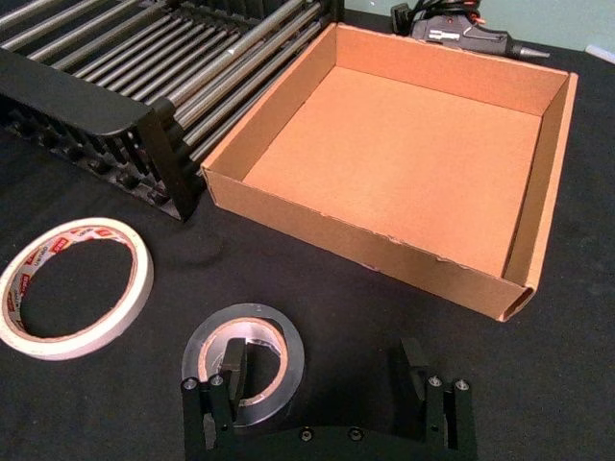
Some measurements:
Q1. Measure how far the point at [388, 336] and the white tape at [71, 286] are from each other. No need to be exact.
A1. Approx. 20cm.

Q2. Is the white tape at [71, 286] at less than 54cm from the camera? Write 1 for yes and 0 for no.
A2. 1

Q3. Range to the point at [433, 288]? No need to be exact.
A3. Approx. 22cm.

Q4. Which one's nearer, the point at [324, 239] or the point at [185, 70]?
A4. The point at [324, 239].

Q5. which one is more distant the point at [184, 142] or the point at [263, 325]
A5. The point at [184, 142].

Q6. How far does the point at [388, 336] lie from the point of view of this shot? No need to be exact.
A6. Approx. 21cm.

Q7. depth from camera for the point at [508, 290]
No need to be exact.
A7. Approx. 19cm.

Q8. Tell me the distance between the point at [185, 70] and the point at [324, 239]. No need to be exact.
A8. Approx. 24cm.

